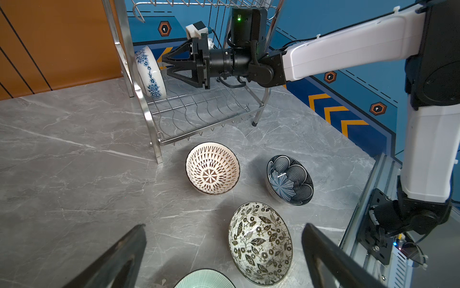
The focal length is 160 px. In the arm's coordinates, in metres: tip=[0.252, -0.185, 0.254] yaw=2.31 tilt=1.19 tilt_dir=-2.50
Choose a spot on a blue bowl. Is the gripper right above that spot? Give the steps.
Blue bowl: at (149, 72)
Spot straight below the gripper: (190, 269)
Gap right in the image ≈ -0.146 m
Gap up in the image ≈ 0.321 m
Image right, in the arm's axes = (cos(yaw), sin(yaw)) = (cos(2.31), sin(2.31)) = (-0.674, 0.739)
Image up, in the arm's axes = (-sin(yaw), cos(yaw)) = (-0.739, -0.674)
Move = gap right × image right + gap up × image up = -0.146 × (-0.674, 0.739) + 0.321 × (-0.739, -0.674) = (-0.139, -0.324) m
Goal = tip + move = (0.252, -0.185) + (-0.139, -0.324) = (0.113, -0.509) m
Length of the move = √((-0.139)² + (-0.324)²) = 0.353 m
Lined up (within 0.02 m)? 0.353 ≥ 0.02, so no
